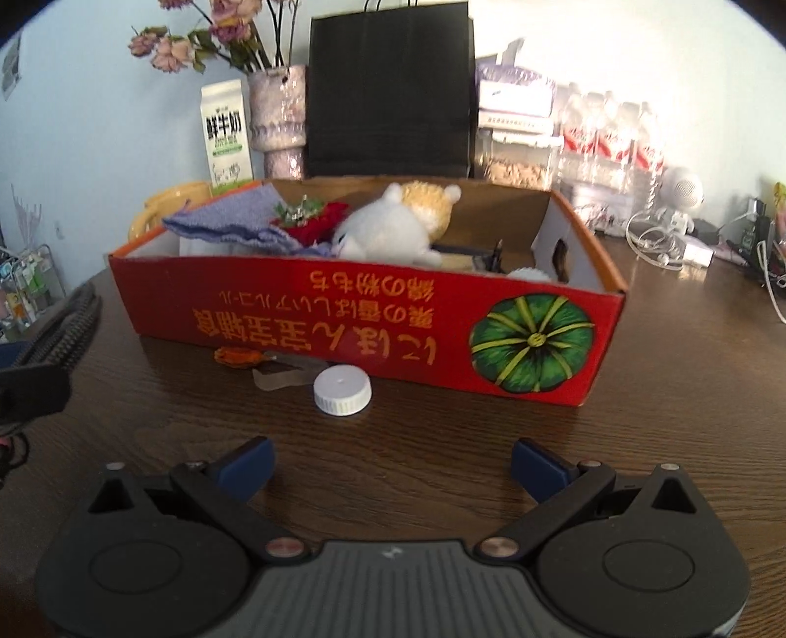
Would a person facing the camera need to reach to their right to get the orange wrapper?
yes
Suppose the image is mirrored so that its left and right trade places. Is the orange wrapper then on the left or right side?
right
